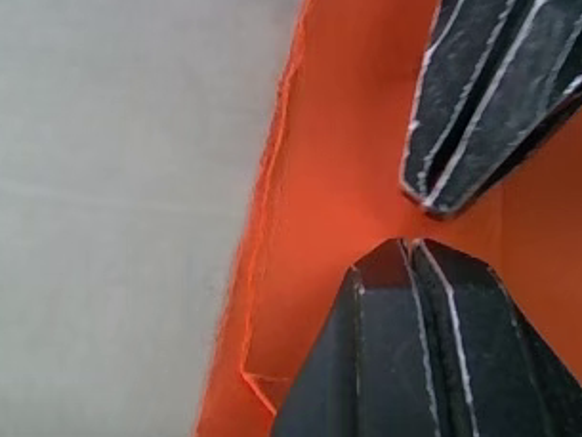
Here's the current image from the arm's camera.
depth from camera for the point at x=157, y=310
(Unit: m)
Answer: 0.109
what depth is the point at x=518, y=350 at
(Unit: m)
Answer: 0.067
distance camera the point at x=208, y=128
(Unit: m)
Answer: 0.131
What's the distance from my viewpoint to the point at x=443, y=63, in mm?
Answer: 93
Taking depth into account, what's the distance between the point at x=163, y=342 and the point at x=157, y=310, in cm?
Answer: 0.5
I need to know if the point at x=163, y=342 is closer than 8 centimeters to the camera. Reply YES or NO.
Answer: NO
